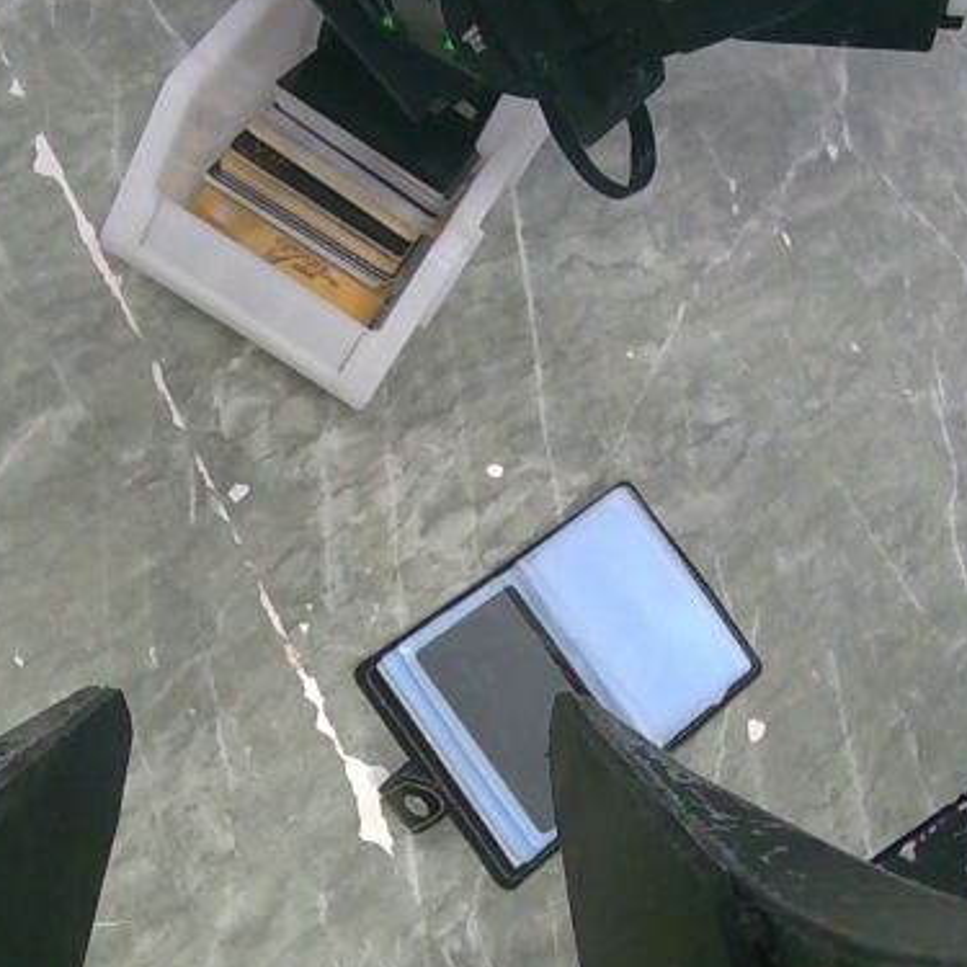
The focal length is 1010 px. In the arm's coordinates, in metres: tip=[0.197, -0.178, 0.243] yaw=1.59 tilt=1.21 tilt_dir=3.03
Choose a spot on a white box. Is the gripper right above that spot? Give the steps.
White box: pixel (220, 83)
Where the gripper would land: (196, 838)
Error right in the image ≈ -0.016 m, after correcting for the viewing angle (in raw pixels, the point is right of the landing spot)
Error up in the image ≈ 0.269 m
Image right, in the arm's axes = (cos(yaw), sin(yaw)) = (cos(1.59), sin(1.59)) = (-0.019, 1.000)
Image up, in the arm's axes = (-sin(yaw), cos(yaw)) = (-1.000, -0.019)
Move = error right * image right + error up * image up = -0.016 * (-0.019, 1.000) + 0.269 * (-1.000, -0.019) = (-0.269, -0.021) m
Goal = tip + move = (0.197, -0.178) + (-0.269, -0.021) = (-0.072, -0.199) m
Distance to move = sqrt((-0.269)^2 + (-0.021)^2) = 0.270 m
Lined up (within 0.02 m)? 0.270 >= 0.02, so no
